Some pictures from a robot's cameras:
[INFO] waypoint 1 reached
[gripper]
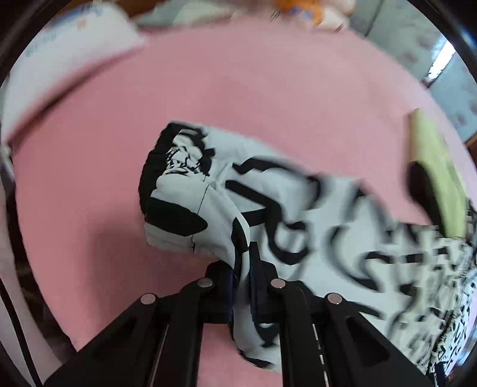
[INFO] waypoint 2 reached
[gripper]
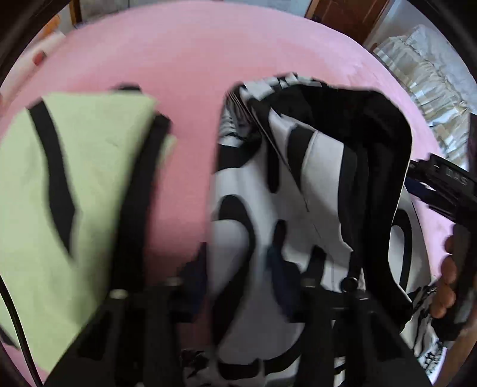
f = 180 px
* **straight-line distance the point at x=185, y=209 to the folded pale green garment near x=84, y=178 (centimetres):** 7.5
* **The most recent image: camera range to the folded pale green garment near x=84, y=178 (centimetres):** 7.7
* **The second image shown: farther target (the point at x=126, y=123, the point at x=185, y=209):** point at x=185, y=209
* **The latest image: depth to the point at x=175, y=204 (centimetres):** 12.8
